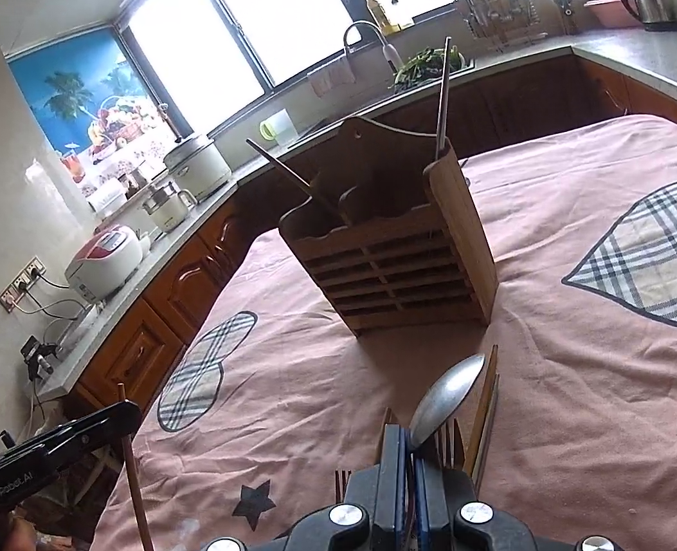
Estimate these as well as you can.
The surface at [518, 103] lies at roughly 116.1 centimeters from the camera.
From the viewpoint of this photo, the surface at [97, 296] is 129.8 centimeters away.
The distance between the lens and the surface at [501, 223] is 40.8 centimeters.
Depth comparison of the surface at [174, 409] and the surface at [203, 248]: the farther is the surface at [203, 248].
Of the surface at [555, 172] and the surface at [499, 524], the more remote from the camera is the surface at [555, 172].
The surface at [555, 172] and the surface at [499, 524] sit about 48.9 centimeters from each other.
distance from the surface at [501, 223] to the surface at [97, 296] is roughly 141.5 centimeters
